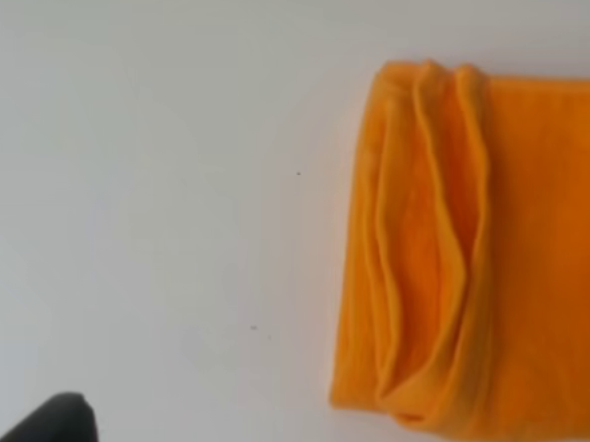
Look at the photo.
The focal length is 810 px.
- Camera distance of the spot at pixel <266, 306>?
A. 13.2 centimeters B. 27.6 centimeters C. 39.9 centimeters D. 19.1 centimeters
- C.
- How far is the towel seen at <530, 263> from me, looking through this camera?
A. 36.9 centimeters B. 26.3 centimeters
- A.
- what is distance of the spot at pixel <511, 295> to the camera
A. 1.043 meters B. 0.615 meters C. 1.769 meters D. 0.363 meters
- D.
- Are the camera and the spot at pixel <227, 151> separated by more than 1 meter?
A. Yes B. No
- B.
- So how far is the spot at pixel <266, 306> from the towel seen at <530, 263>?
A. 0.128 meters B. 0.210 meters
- A.
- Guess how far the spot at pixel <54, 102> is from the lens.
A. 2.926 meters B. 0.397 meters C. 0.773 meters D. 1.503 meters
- B.
